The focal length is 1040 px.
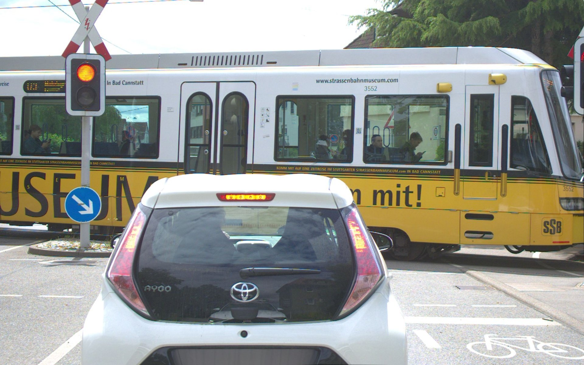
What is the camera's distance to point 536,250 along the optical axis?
1714cm

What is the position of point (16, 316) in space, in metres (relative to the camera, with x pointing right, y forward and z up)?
(-2.73, 10.39, -1.36)

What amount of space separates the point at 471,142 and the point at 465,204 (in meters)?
1.03

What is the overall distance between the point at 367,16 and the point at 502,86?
1121 cm

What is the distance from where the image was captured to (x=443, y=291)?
1354 cm

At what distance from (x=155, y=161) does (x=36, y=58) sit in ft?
12.4

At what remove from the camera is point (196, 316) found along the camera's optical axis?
196 inches

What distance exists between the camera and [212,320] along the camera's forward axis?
494 cm

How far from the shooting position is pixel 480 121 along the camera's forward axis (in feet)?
56.8

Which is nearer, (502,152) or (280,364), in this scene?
(280,364)

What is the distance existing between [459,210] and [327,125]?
9.00 ft

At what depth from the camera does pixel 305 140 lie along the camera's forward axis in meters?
21.0

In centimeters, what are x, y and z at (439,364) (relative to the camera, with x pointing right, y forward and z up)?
(118, 817, -145)

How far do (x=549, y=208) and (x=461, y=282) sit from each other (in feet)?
9.76

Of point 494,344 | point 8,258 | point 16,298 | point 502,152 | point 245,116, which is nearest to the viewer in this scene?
point 494,344

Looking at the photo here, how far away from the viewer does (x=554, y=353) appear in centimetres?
881

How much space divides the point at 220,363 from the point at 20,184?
16.9 m

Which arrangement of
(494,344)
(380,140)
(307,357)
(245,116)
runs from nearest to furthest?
(307,357)
(494,344)
(245,116)
(380,140)

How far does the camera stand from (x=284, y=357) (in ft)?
15.8

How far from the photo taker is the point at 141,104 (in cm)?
2266

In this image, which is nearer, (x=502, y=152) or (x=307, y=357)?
(x=307, y=357)

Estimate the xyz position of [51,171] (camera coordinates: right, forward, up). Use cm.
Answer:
(-472, 2065, 14)

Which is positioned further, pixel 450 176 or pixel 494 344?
pixel 450 176
